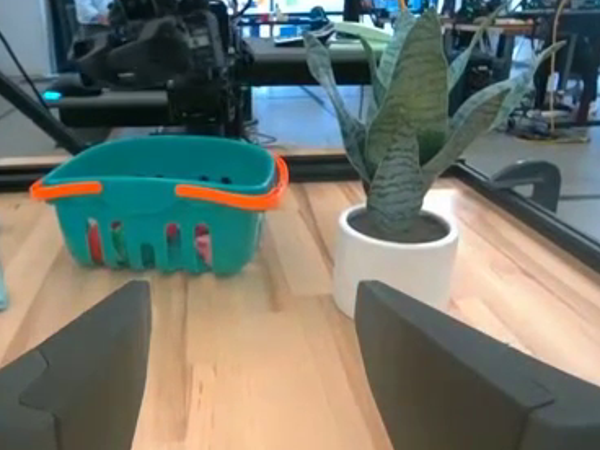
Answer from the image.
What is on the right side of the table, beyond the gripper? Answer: a potted plant
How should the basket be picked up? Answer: Grip it by its rim or handle and keep it level so the contents don't spill.
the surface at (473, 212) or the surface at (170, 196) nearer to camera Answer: surface at (170, 196)
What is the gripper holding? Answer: Nothing, it's empty
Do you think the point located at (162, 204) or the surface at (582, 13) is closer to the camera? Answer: point located at (162, 204)
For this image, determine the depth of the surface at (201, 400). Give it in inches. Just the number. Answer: 13.8
